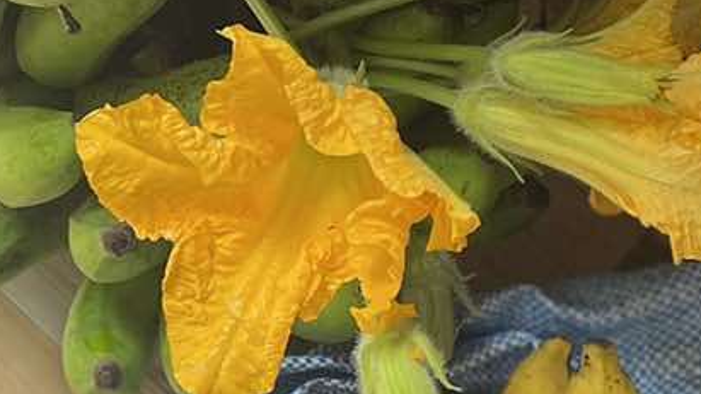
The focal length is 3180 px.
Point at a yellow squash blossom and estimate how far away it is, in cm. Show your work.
Location: (263, 207)
Opposite edges: (166, 266), (399, 144)
Span in pixels = √((399 - 166)² + (266 - 144)²) = 263 px
Physical span ≈ 9.9 cm
Depth = focal length · physical span / span in pixels = 3180 · 9.9 / 263 = 119.7 cm
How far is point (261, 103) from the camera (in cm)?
118.0
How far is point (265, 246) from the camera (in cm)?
121.0
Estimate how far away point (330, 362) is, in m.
1.36
